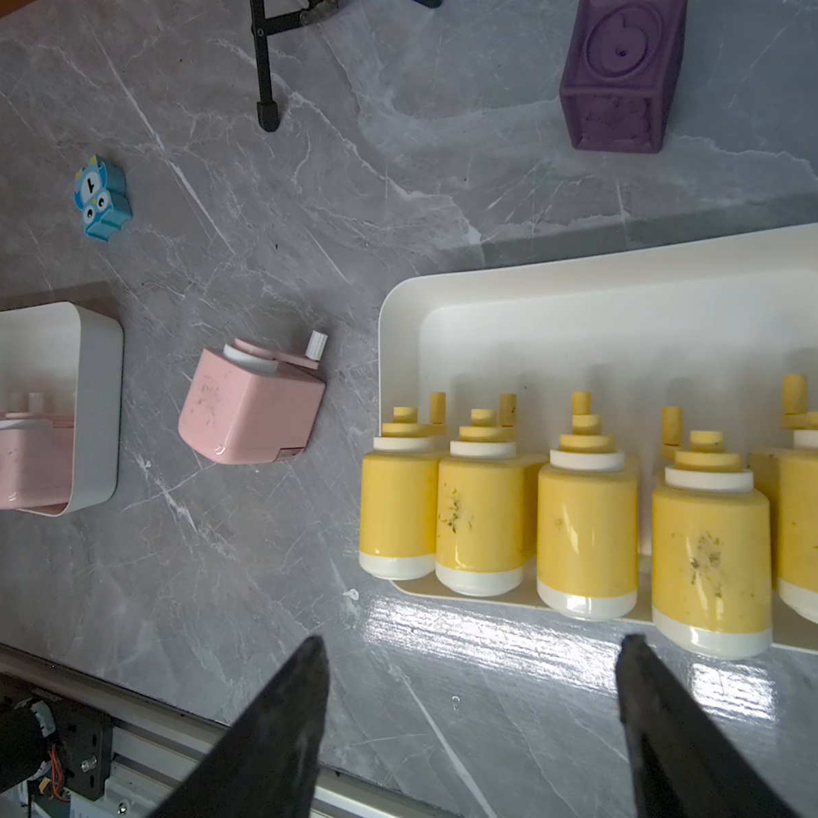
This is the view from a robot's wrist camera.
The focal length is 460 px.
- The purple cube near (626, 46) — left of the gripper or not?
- no
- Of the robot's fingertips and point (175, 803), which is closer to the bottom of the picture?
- Point (175, 803) is closer to the bottom edge than the robot's fingertips.
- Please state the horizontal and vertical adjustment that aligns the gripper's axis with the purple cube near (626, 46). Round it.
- Go 8 cm right and 14 cm up.
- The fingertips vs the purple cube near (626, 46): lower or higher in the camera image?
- The fingertips are lower in the camera image.
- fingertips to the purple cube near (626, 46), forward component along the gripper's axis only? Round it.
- Something like 23 cm.
